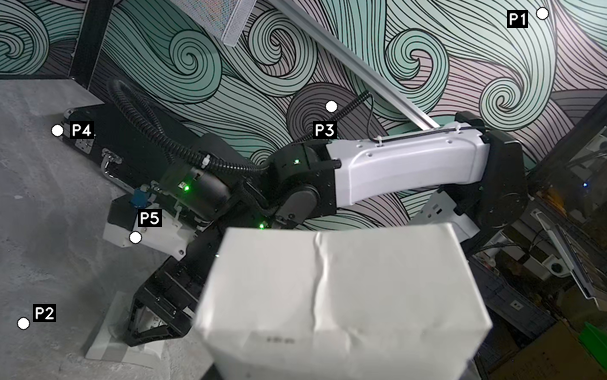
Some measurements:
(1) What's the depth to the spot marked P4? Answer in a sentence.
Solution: It's 574mm away.
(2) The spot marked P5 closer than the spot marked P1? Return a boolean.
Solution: true
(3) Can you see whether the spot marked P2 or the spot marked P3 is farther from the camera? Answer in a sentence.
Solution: The more distant is the spot marked P3.
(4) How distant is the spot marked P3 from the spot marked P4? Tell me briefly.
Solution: Just about 533mm.
